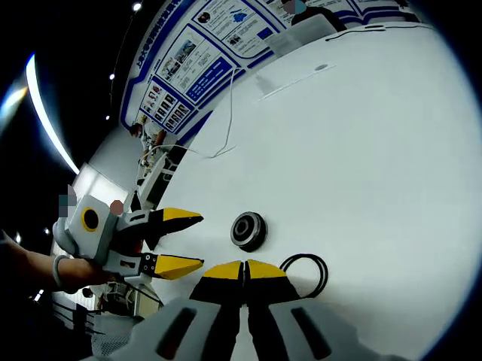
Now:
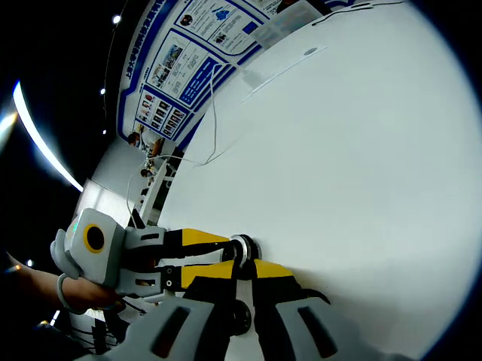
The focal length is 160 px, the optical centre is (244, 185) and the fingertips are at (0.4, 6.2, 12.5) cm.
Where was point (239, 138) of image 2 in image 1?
[251, 136]
